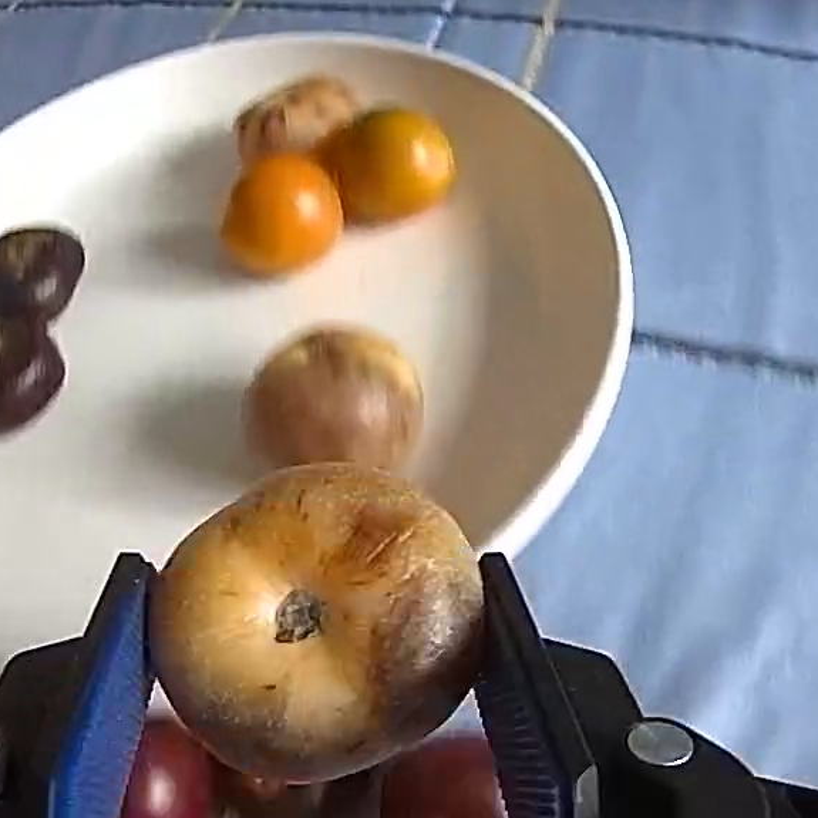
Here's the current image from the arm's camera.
Edge to edge, how wide is the brown fruit at pixel [313, 633]?
4.4 centimeters.
